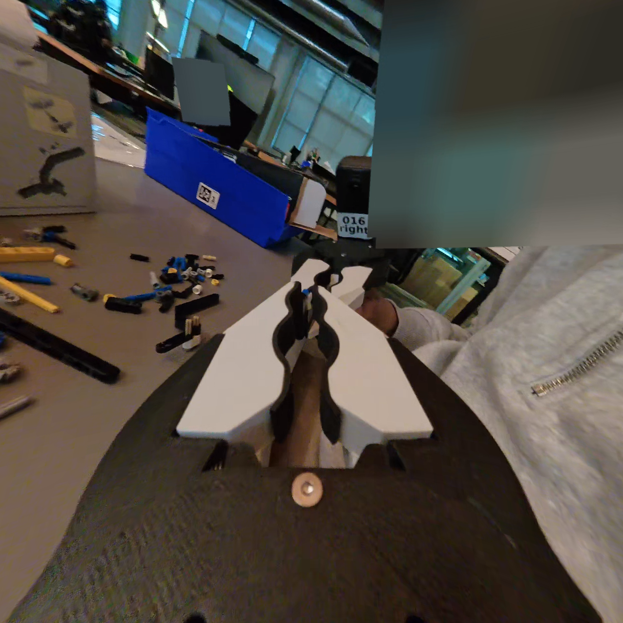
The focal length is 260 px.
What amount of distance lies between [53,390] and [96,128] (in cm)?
66.7

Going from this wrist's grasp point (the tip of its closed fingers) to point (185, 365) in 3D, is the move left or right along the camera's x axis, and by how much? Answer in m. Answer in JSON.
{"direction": "left", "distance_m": 0.039}

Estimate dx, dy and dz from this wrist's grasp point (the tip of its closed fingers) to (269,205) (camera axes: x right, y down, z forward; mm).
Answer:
(-71, -164, 288)

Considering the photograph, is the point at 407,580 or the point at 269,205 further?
the point at 269,205

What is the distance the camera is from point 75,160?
0.839ft

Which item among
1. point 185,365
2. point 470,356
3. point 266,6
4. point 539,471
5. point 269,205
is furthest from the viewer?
point 266,6

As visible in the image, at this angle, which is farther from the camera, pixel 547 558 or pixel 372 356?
pixel 372 356

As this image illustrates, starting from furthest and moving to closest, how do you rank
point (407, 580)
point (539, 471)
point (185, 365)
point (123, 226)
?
point (123, 226)
point (539, 471)
point (185, 365)
point (407, 580)

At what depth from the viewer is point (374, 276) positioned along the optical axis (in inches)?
8.85

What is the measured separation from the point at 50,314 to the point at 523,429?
0.986ft

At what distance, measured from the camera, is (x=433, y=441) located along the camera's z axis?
6.2cm

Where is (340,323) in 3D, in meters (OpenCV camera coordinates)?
(0.011, 0.005, 0.101)

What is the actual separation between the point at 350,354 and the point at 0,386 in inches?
6.83

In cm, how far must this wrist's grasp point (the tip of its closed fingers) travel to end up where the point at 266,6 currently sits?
665.6

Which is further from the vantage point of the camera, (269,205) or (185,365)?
(269,205)

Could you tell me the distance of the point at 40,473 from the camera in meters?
0.112

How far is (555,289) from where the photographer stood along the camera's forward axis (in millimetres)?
190

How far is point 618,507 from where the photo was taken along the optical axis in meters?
0.102

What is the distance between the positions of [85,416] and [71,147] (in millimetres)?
265

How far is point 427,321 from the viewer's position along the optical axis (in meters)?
0.314

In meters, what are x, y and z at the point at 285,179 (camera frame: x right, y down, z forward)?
(-0.048, -0.237, 0.471)

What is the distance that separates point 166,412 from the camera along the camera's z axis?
6.8cm

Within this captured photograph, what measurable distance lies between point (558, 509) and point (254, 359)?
0.512 feet

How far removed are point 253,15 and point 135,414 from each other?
7.076m

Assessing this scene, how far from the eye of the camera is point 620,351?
0.132 meters

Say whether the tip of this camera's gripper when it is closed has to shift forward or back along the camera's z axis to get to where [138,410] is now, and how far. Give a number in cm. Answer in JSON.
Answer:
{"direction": "back", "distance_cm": 8.5}

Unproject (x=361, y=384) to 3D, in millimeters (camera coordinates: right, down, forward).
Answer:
(15, 21, 76)
